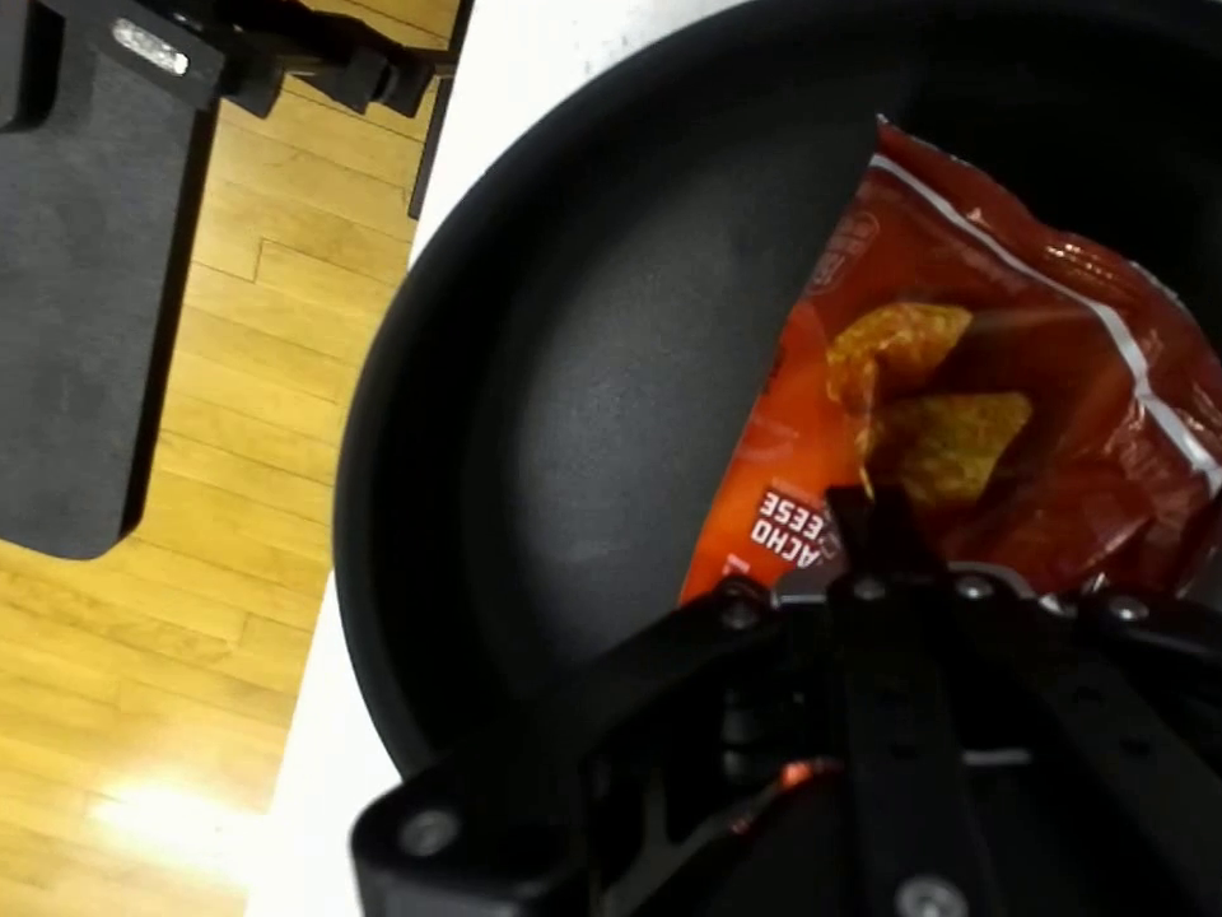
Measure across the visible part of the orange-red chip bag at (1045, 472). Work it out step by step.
Physical size: about 8.1 cm
Edge pixels: (778, 359), (1209, 542)
Size in the image = sqrt((1209 - 778)^2 + (542 - 359)^2) = 468 px
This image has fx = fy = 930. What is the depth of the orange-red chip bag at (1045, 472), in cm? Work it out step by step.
Distance = focal length * physical size / size in the image = 930 * 8.1 / 468 = 16.1 cm
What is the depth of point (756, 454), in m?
0.18
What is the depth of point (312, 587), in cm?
138.4
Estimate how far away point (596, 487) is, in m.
0.27
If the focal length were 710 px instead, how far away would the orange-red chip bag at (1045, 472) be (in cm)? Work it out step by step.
Distance = focal length * physical size / size in the image = 710 * 8.1 / 468 = 12.3 cm
